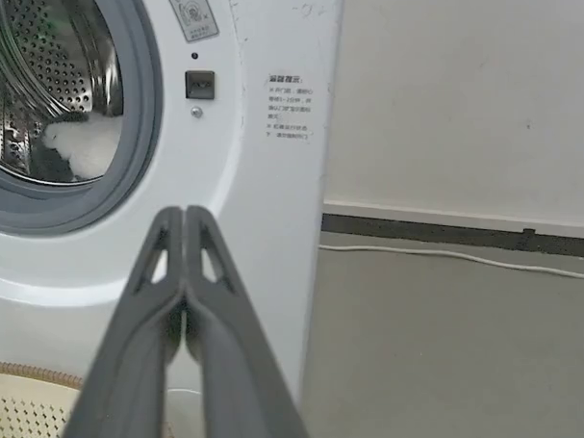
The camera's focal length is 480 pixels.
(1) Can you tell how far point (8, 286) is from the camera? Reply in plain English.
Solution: The z-distance from the camera to point (8, 286) is 477 mm.
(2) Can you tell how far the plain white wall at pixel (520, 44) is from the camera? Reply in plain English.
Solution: The z-distance from the camera to the plain white wall at pixel (520, 44) is 813 mm.
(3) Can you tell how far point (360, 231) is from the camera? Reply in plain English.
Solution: The z-distance from the camera to point (360, 231) is 1013 mm.
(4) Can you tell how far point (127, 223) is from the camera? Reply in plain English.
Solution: The z-distance from the camera to point (127, 223) is 424 mm.
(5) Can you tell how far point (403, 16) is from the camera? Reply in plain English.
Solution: The z-distance from the camera to point (403, 16) is 798 mm.
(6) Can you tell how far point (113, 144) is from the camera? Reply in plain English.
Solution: The z-distance from the camera to point (113, 144) is 565 mm.
